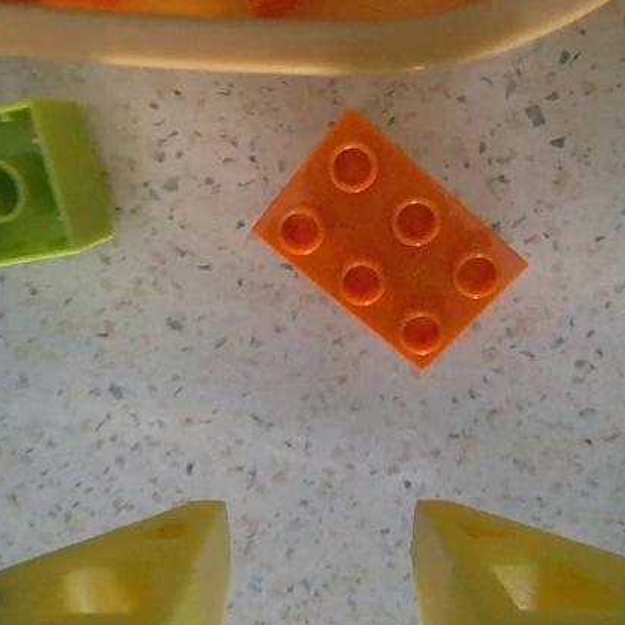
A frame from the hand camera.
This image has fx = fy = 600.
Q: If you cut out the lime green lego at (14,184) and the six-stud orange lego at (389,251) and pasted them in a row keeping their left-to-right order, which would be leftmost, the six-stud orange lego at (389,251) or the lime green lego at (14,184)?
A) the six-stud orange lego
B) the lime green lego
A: B)
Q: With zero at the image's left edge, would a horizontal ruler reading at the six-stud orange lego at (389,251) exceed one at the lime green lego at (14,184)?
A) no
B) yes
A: B)
